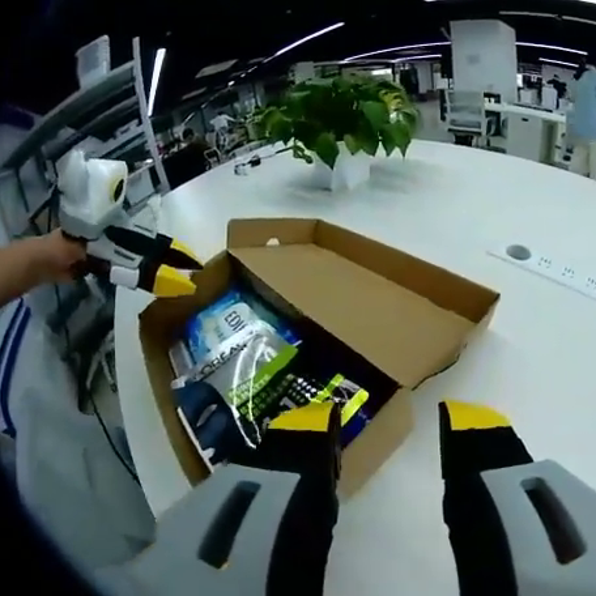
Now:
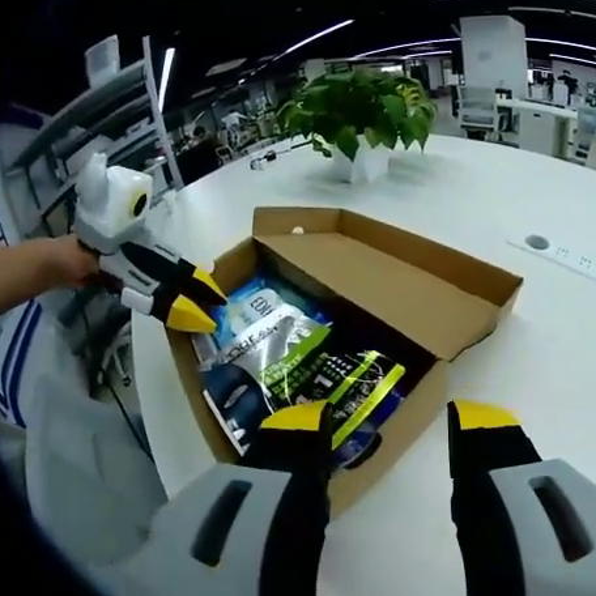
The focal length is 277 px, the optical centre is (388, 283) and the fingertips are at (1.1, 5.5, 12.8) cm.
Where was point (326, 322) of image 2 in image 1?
[294, 340]
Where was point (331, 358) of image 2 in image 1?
[297, 380]
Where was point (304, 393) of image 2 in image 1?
[270, 415]
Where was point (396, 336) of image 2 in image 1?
[360, 361]
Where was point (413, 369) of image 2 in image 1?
[376, 395]
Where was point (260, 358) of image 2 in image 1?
[231, 376]
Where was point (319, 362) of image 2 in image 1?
[285, 384]
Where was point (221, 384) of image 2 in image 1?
[193, 402]
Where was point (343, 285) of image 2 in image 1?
[311, 304]
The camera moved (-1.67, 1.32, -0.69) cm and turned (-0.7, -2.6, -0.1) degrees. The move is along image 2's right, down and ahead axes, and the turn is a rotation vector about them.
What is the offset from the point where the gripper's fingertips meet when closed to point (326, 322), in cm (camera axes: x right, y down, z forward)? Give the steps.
In image 1: (294, 340)
Lens distortion: too large to triangulate
Depth by eye ≈ 24.6 cm
Right of the camera ≈ -5.7 cm
Down from the camera ≈ 3.6 cm
From the fingertips = (right, down, depth) - fingertips = (-5.7, 3.6, 24.6) - (1.1, 5.5, 12.8) = (-6.8, -1.9, 11.8) cm
Is that point where the fingertips would close? no
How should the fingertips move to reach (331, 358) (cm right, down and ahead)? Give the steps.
In image 1: (297, 380)
Lens distortion: too large to triangulate
Depth by eye ≈ 20.1 cm
Right of the camera ≈ -4.3 cm
Down from the camera ≈ 5.8 cm
From the fingertips = (right, down, depth) - fingertips = (-4.3, 5.8, 20.1) - (1.1, 5.5, 12.8) = (-5.4, 0.3, 7.3) cm
Is that point where the fingertips would close? no
